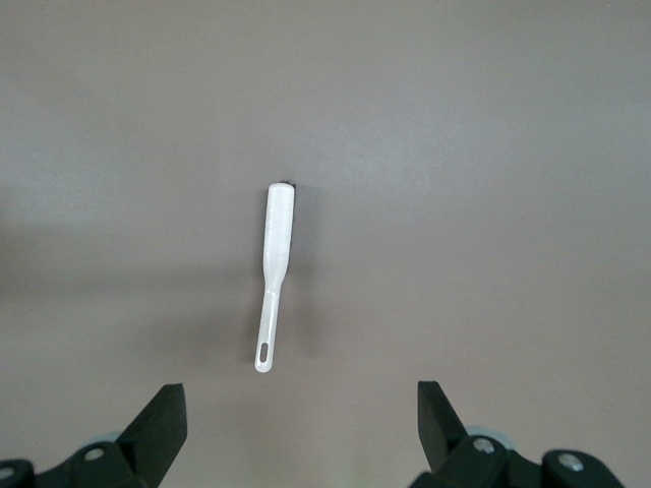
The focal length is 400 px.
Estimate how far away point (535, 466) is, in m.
0.102
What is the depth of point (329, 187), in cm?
62.2
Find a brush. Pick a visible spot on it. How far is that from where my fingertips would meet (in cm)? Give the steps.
Where the fingertips would meet: pixel (302, 388), depth ≈ 16.4 cm
Brush: pixel (275, 258), depth ≈ 58.9 cm
Ahead = object depth - fingertip depth = 58.9 - 16.4 = 42.5 cm
Right of the fingertips ≈ -6.8 cm
Down from the fingertips ≈ -4.0 cm
Straight-line distance = √(ahead² + right² + down²) = √(42.5² + (-6.8)² + (-4.0)²) = 43.2 cm
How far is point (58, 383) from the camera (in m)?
0.651
